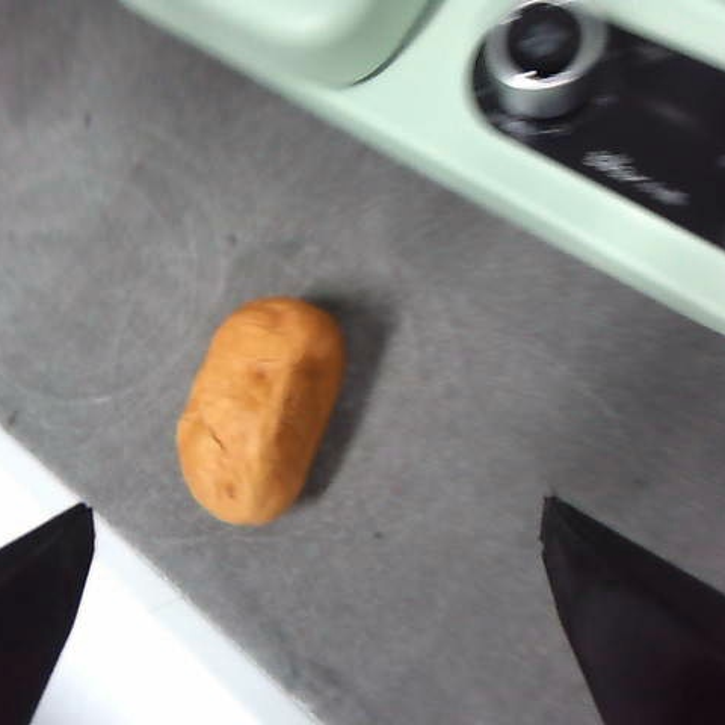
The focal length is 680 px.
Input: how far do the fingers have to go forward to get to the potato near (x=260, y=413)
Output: Approx. 122mm
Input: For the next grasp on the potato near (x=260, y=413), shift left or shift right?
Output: Left
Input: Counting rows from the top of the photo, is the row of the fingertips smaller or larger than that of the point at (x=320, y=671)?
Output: Smaller
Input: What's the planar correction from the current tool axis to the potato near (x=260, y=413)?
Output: Left 22mm, down 36mm
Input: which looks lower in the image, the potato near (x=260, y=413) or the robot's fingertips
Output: The robot's fingertips
